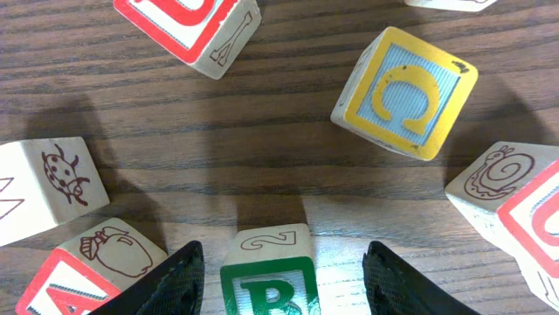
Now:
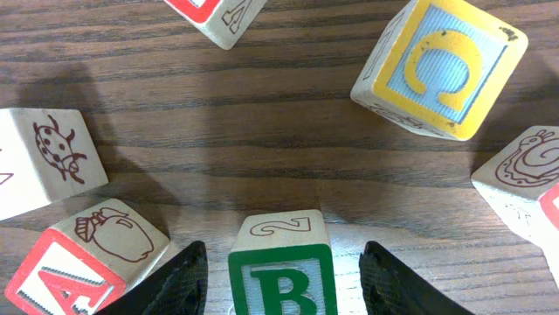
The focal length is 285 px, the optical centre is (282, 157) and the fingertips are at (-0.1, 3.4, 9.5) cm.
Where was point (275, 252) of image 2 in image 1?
[263, 265]
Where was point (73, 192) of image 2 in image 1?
[78, 213]
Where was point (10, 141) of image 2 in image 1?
[21, 170]
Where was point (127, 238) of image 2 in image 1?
[128, 255]
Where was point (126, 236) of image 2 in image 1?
[126, 253]
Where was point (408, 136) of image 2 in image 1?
[385, 154]
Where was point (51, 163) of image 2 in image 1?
[57, 188]
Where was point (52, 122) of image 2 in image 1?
[58, 151]
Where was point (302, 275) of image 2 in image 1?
[288, 285]
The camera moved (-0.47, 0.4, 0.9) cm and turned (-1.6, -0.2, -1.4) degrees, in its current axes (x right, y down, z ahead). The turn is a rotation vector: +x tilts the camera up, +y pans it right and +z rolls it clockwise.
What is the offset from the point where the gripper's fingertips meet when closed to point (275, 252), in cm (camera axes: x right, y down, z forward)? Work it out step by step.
In image 1: (263, 265)
Lens distortion: small
Corrected for the turn = (263, 265) rotated by (1.6, 0.2, 1.4) degrees = (262, 255)
Shift in x = 262 − 275 = -13 px
Pixels from centre = 262 − 282 = -20 px
Depth = (focal length × move right − pixels from centre × move ahead) / shift = (285 × (-0.47) − (-20) × 0.9) / (-13) = (-133.95 − (-18)) / (-13) = -115.95 / (-13) = 8.9 cm
Right of the camera = (x − centre x) × depth / focal length = (275 − 282) × 8.9 / 285 = -0.2 cm
Down from the camera = (y − centre y) × depth / focal length = (252 − 157) × 8.9 / 285 = 3.0 cm
From the fingertips = (right, down, depth) − fingertips = (-0.2, 3.0, 8.9) − (-0.1, 3.4, 9.5) = (-0.1, -0.4, -0.6) cm
Would closing now pinch that exact spot? yes
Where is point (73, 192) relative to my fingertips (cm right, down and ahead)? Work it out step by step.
In image 1: (78, 213)
Lens distortion: small
Corrected for the turn = (78, 213) rotated by (1.6, 0.2, 1.4) degrees = (79, 200)
Shift in y = 200 − 192 = 8 px, too small to triangulate
Depth ≈ 9.2 cm
Right of the camera = (x − centre x) × depth / focal length = (73 − 282) × 9.2 / 285 = -6.7 cm
Down from the camera = (y − centre y) × depth / focal length = (192 − 157) × 9.2 / 285 = 1.1 cm
From the fingertips = (right, down, depth) − fingertips = (-6.7, 1.1, 9.2) − (-0.1, 3.4, 9.5) = (-6.6, -2.3, -0.3) cm
Would closing now pinch that exact spot? no
